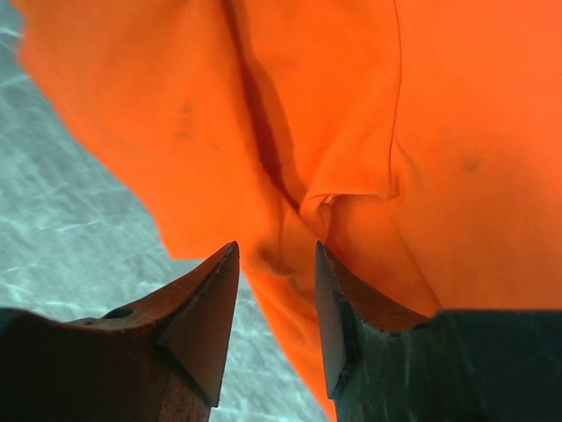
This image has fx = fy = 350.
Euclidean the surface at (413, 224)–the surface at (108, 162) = 16.7 cm
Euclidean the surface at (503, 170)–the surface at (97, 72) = 19.1 cm
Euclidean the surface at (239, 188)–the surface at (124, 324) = 10.6 cm
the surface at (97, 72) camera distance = 16.5 cm
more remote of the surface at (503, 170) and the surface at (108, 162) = the surface at (108, 162)
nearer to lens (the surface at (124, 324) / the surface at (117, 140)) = the surface at (124, 324)
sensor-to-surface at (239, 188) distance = 16.7 cm
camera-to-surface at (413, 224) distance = 16.0 cm
